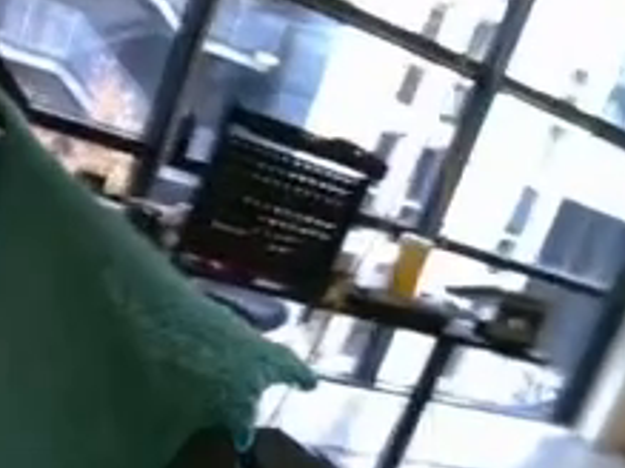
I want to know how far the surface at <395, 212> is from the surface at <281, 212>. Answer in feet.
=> roughly 4.6 ft
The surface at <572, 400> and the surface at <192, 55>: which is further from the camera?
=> the surface at <572, 400>
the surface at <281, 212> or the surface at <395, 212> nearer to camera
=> the surface at <281, 212>
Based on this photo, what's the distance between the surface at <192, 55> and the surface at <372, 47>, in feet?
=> roughly 2.3 ft
